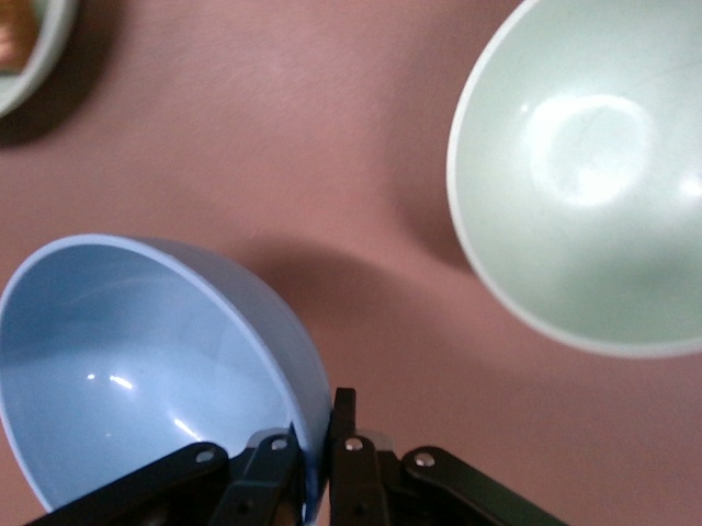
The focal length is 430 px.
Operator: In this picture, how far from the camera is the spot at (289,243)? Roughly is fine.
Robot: roughly 9 in
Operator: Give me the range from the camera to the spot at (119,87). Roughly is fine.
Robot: roughly 8 in
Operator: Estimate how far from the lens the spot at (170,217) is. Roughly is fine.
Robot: roughly 9 in
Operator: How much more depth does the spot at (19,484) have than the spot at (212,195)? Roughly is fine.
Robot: roughly 3 in
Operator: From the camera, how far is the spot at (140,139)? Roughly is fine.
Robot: roughly 9 in
